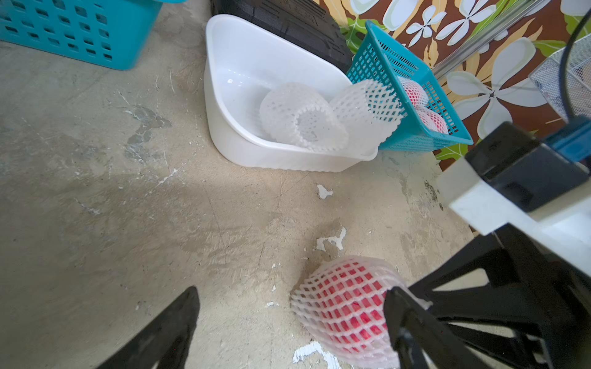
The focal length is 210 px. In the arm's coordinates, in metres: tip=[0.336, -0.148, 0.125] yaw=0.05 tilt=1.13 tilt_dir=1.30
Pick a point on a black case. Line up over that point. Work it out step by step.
Black case: pixel (296, 19)
Going straight down, the gripper lands at: (220, 309)
Gap right in the picture ~ 0.026 m
Gap up in the picture ~ 0.358 m
Picture right, in the arm's axes = (cos(yaw), sin(yaw)) = (cos(0.05), sin(0.05)) = (0.999, 0.050)
Picture up, in the arm's axes = (-sin(yaw), cos(yaw)) = (-0.050, 0.999)
Move = gap right * picture right + gap up * picture up = 0.026 * (0.999, 0.050) + 0.358 * (-0.050, 0.999) = (0.008, 0.359) m
Goal = tip + move = (0.336, -0.148) + (0.008, 0.359) = (0.344, 0.211) m
Length of the move = sqrt(0.008**2 + 0.359**2) = 0.359 m
Already lined up (within 0.02 m)? 0.359 >= 0.02, so no
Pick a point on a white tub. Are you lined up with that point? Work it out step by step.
White tub: pixel (253, 60)
Going straight down, the gripper lands at: (220, 309)
Gap right in the picture ~ -0.019 m (measured parallel to the ground, though from here the point appears right of the landing spot)
Gap up in the picture ~ 0.270 m
Picture right, in the arm's axes = (cos(yaw), sin(yaw)) = (cos(0.05), sin(0.05)) = (0.999, 0.050)
Picture up, in the arm's axes = (-sin(yaw), cos(yaw)) = (-0.050, 0.999)
Move = gap right * picture right + gap up * picture up = -0.019 * (0.999, 0.050) + 0.270 * (-0.050, 0.999) = (-0.032, 0.269) m
Goal = tip + move = (0.336, -0.148) + (-0.032, 0.269) = (0.304, 0.121) m
Length of the move = sqrt((-0.032)**2 + 0.269**2) = 0.271 m
Lined up (within 0.02 m)? 0.271 >= 0.02, so no
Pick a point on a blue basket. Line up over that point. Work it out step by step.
Blue basket: pixel (382, 59)
Going straight down, the gripper lands at: (220, 309)
Gap right in the picture ~ 0.198 m
Gap up in the picture ~ 0.379 m
Picture right, in the arm's axes = (cos(yaw), sin(yaw)) = (cos(0.05), sin(0.05)) = (0.999, 0.050)
Picture up, in the arm's axes = (-sin(yaw), cos(yaw)) = (-0.050, 0.999)
Move = gap right * picture right + gap up * picture up = 0.198 * (0.999, 0.050) + 0.379 * (-0.050, 0.999) = (0.179, 0.389) m
Goal = tip + move = (0.336, -0.148) + (0.179, 0.389) = (0.515, 0.241) m
Length of the move = sqrt(0.179**2 + 0.389**2) = 0.428 m
Already lined up (within 0.02 m)? 0.428 >= 0.02, so no
